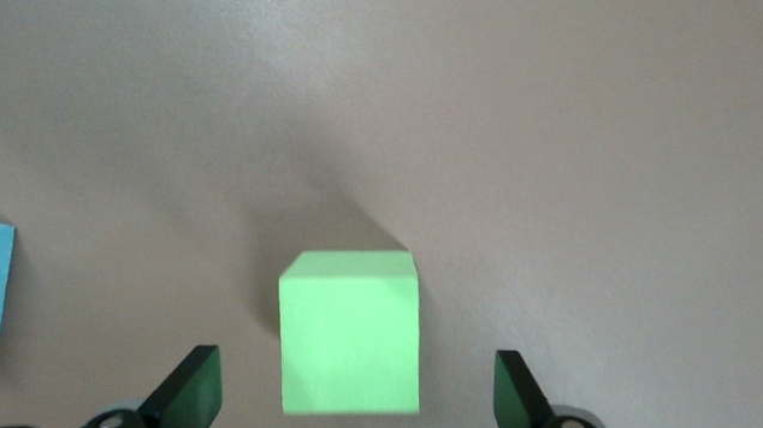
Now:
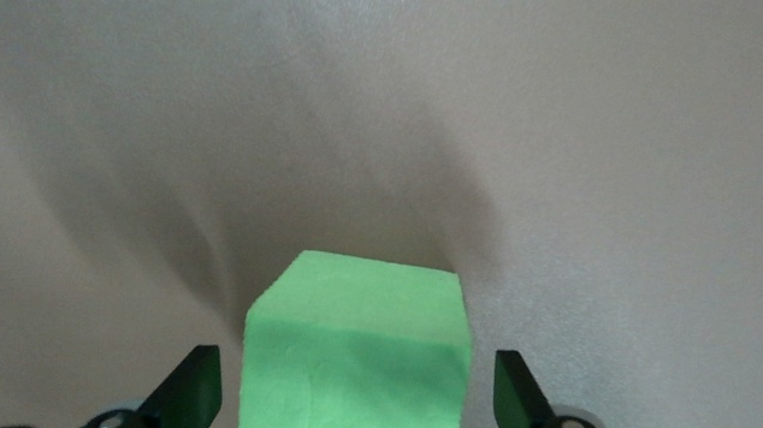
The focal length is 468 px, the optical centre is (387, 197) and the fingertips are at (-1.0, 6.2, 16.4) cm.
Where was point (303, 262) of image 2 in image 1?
[305, 257]
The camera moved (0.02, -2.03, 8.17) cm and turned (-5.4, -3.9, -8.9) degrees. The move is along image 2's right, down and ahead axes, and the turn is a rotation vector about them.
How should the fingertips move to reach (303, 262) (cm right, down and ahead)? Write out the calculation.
Same point in image 1: (305, 257)
Lens distortion: small
Corrected for the turn = (305, 257) rotated by (5.4, 3.9, 8.9) degrees = (333, 202)
Shift in y = 202 - 262 = -60 px
Pixels from centre = 202 - 197 = 5 px
Depth = (focal length * move down - pixels from centre * move ahead) / shift = (468 * (-2.03) - 5 * 8.17) / (-60) = (-950.04 - 40.85) / (-60) = -990.89 / (-60) = 16.5 cm
Right of the camera = (x - centre x) * depth / focal length = (303 - 387) * 16.5 / 468 = -3.0 cm
Down from the camera = (y - centre y) * depth / focal length = (262 - 197) * 16.5 / 468 = 2.3 cm
Offset = (right, down, depth) - fingertips = (-3.0, 2.3, 16.5) - (-1.0, 6.2, 16.4) = (-2.0, -3.9, 0.1) cm
Is that point where the fingertips would close? no
